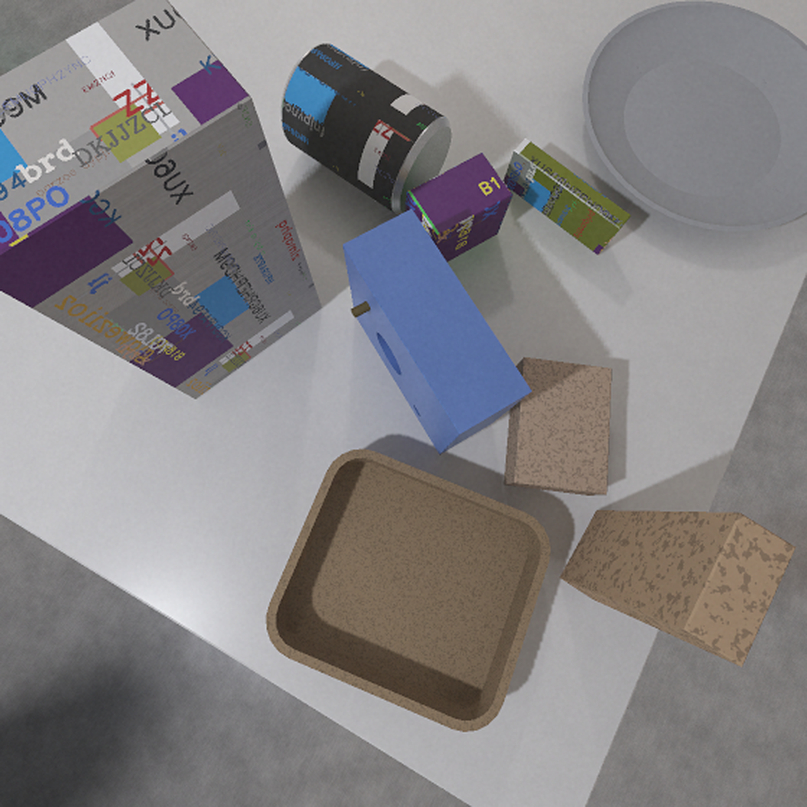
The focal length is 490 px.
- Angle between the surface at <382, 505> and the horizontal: 0 deg
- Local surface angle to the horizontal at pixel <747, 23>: 32 deg
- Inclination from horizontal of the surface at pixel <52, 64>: 0 deg
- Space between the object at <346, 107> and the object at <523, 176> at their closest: 48 mm
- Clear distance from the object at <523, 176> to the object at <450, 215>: 29 mm
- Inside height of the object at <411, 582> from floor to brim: 29 mm
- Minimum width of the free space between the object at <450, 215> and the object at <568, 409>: 100 mm
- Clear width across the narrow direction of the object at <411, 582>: 124 mm
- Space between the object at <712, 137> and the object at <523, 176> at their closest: 31 mm
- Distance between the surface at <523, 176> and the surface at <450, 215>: 88 mm
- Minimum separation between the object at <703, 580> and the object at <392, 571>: 21 mm
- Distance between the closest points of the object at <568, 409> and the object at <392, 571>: 16 mm
